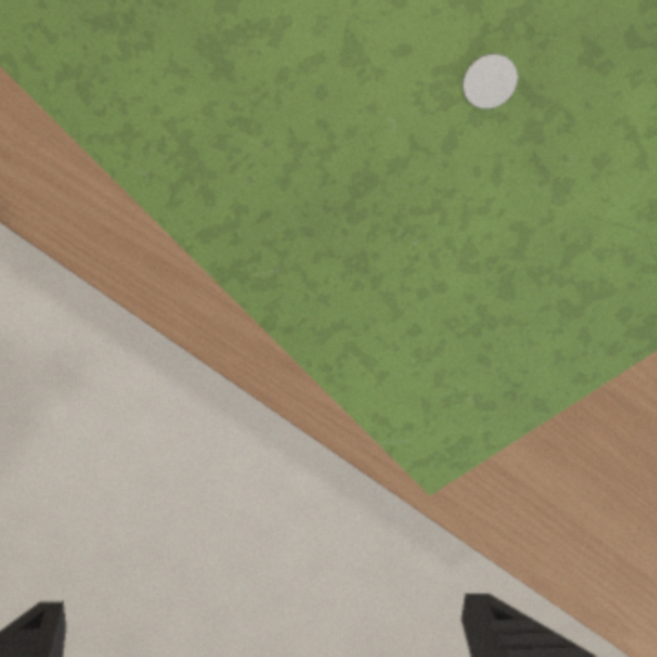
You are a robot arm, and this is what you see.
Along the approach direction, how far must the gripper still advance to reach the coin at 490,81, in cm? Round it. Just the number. 28
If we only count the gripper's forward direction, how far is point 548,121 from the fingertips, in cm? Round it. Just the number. 28
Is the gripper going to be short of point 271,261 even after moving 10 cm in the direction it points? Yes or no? Yes.
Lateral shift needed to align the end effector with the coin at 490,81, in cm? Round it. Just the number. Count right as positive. 12
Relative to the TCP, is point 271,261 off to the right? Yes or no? Yes.
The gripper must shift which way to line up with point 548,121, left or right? right
